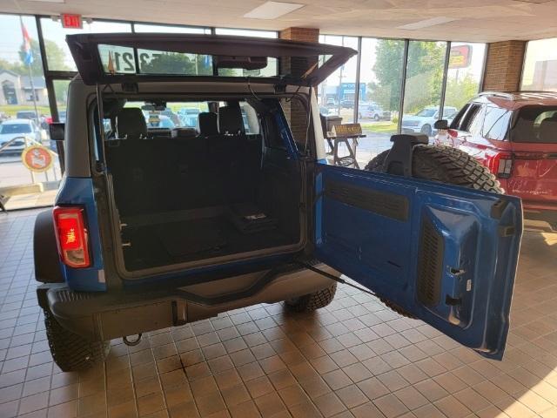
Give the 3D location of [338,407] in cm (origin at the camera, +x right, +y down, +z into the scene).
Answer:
(31, 104, 204)

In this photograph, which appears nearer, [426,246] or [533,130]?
[426,246]

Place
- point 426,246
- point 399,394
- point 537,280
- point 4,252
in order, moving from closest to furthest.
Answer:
point 426,246, point 399,394, point 537,280, point 4,252

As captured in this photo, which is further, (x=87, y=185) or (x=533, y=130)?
(x=533, y=130)

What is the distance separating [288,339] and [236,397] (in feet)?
2.02

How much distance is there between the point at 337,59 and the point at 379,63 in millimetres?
7654

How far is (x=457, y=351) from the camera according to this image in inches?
98.0

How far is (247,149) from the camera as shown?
3.33 metres

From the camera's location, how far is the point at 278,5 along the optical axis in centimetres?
531

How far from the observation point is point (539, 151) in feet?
11.9

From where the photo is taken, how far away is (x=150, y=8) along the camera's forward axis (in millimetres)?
5395

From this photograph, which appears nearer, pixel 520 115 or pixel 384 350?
pixel 384 350

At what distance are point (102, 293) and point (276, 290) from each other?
2.86 ft

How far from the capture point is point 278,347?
2.54 m

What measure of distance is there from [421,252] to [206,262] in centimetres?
112

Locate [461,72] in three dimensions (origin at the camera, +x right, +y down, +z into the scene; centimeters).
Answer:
(462, -344, 977)

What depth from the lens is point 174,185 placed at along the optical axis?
329 centimetres

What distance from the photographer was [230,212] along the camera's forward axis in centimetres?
321

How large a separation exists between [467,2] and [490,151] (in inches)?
99.6

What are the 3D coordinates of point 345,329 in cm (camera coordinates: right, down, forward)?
(48, 85, 274)

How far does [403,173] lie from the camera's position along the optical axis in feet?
6.68

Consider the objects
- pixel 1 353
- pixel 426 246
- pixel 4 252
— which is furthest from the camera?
pixel 4 252

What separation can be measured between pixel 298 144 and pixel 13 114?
221 inches
